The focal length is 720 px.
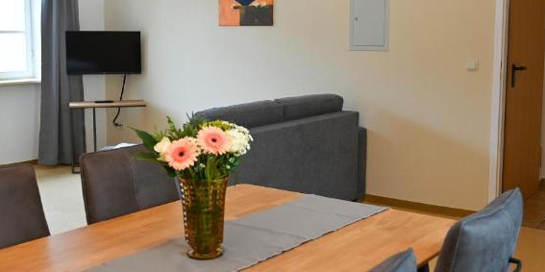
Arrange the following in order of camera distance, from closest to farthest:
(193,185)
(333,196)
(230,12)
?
1. (193,185)
2. (333,196)
3. (230,12)

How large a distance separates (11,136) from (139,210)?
16.4 ft

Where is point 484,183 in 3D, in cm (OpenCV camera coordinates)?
(156, 35, 531)

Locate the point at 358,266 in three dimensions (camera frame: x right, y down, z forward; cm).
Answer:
(24, 36, 201)

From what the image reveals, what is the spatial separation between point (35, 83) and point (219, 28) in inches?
80.1

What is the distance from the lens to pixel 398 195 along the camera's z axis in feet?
18.9

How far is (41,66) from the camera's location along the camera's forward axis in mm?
7215

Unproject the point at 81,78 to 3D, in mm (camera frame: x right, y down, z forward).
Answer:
(-1994, -601, 7495)

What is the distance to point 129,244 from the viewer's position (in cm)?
217

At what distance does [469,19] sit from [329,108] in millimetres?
1219

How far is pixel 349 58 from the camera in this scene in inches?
231

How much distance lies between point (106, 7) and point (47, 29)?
827 mm

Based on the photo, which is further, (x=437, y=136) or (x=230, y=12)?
(x=230, y=12)

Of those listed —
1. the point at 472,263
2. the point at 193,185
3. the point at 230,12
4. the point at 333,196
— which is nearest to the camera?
the point at 472,263

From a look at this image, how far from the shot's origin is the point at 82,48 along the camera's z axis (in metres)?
7.17

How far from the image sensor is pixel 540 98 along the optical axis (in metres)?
6.40

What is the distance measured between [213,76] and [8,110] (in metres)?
2.09

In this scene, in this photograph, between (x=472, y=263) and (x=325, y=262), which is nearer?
(x=472, y=263)

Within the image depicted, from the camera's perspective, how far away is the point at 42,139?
7.27m

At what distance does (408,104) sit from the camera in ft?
18.3

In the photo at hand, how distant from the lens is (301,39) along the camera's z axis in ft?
20.2

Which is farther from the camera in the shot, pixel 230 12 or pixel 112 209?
pixel 230 12

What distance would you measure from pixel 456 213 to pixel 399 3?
5.45 feet
